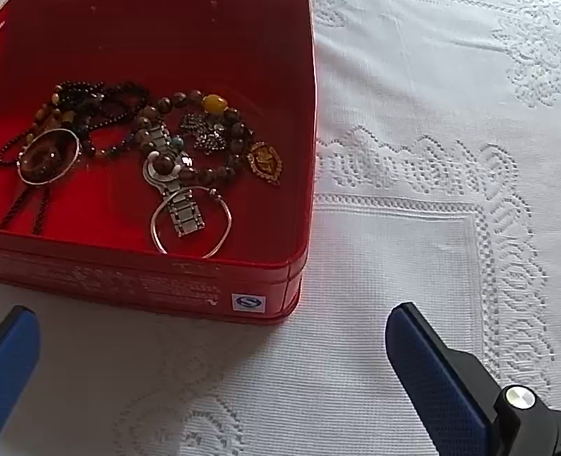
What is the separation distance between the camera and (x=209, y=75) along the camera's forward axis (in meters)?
0.31

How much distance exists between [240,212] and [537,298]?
0.19 metres

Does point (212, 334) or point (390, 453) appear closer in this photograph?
point (390, 453)

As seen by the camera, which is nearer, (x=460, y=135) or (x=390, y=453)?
(x=390, y=453)

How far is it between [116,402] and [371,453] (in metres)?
0.12

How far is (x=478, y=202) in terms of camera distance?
0.854 ft

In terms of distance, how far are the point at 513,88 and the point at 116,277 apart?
0.34m

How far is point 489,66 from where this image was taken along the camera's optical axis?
0.34m

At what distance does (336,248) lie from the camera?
24.0cm

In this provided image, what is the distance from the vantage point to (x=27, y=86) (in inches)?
11.92

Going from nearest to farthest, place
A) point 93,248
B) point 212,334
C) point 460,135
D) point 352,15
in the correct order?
point 93,248 → point 212,334 → point 460,135 → point 352,15

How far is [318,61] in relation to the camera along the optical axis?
1.065ft

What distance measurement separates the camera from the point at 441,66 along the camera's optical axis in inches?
13.03

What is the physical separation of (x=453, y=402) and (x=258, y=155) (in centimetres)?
21.1

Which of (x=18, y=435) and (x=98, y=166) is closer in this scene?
(x=18, y=435)

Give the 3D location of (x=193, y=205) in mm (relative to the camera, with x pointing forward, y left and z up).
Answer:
(239, 48, 12)

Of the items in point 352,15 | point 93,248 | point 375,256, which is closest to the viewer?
point 93,248

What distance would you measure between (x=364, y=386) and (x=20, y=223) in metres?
0.22

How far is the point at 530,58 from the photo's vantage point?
1.156ft

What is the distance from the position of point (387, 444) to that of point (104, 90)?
295 millimetres

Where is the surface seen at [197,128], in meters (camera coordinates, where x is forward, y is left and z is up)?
(0.273, 0.054, 0.065)

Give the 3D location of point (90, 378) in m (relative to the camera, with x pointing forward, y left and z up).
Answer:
(0.195, 0.092, -0.078)

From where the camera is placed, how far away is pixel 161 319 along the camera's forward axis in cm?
21.4
